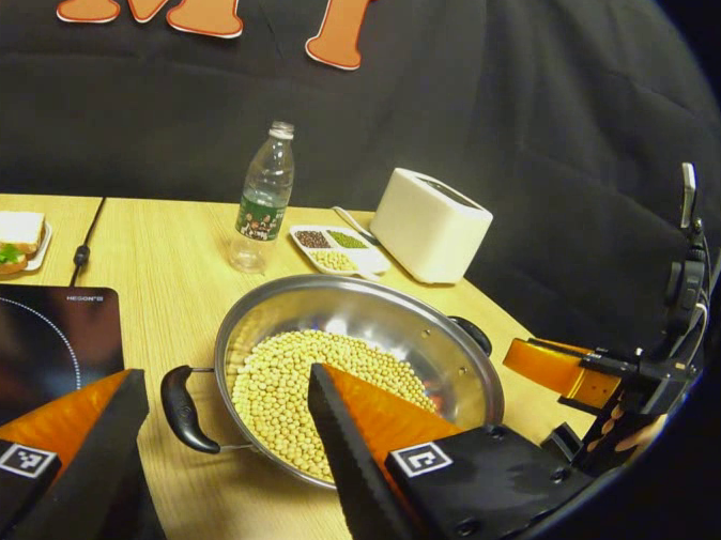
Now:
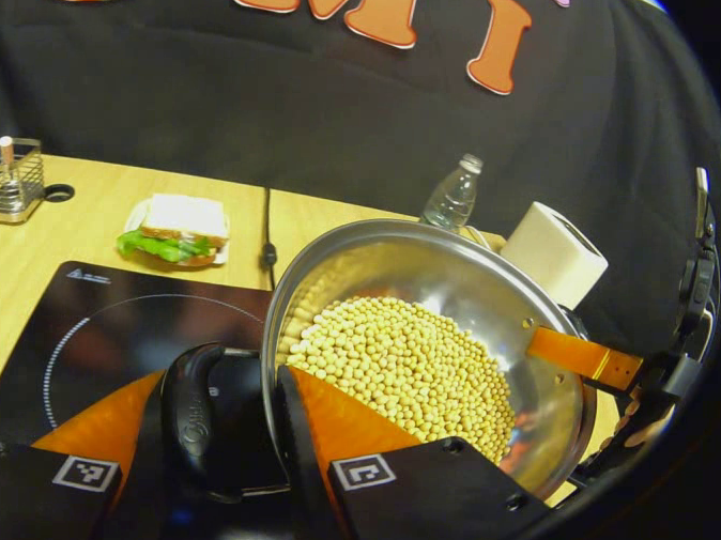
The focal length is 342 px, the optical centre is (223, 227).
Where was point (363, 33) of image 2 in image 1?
[185, 29]
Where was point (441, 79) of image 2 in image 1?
[279, 63]
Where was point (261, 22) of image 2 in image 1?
[88, 35]
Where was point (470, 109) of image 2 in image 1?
[316, 89]
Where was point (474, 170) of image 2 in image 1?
[285, 136]
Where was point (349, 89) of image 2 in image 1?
[176, 87]
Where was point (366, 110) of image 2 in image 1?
[198, 106]
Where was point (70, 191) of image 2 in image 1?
out of view
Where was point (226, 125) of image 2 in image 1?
[59, 140]
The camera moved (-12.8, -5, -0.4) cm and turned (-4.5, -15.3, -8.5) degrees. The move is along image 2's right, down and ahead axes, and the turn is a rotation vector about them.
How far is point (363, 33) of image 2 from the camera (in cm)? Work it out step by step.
Match in image 1: (185, 29)
Lens distortion: too large to triangulate
Depth by eye ~ 51.8 cm
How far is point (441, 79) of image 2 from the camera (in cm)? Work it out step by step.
Match in image 1: (279, 63)
Lens distortion: too large to triangulate
Depth by eye ~ 55.8 cm
